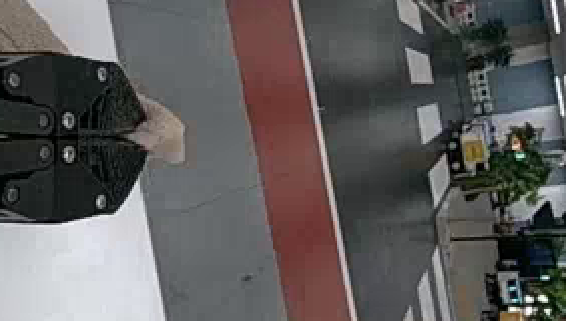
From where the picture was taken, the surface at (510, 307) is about 906.1 cm away.
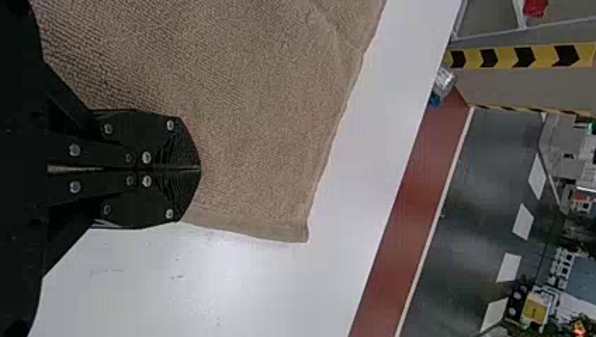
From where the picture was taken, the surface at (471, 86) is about 229.1 cm away.
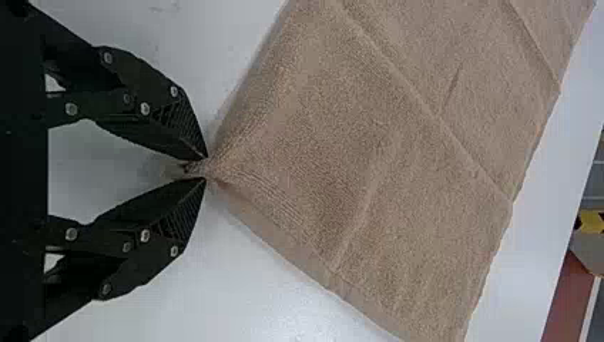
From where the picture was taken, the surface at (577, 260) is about 211.6 cm away.
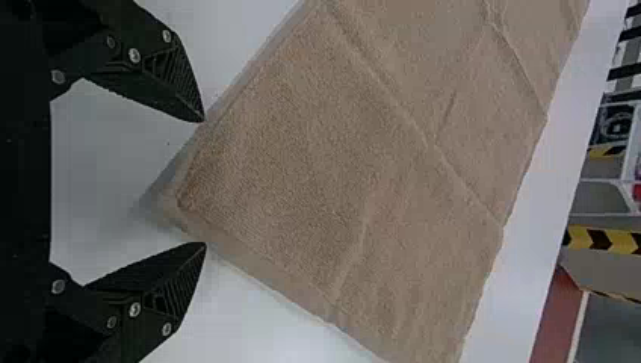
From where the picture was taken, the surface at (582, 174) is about 213.3 cm away.
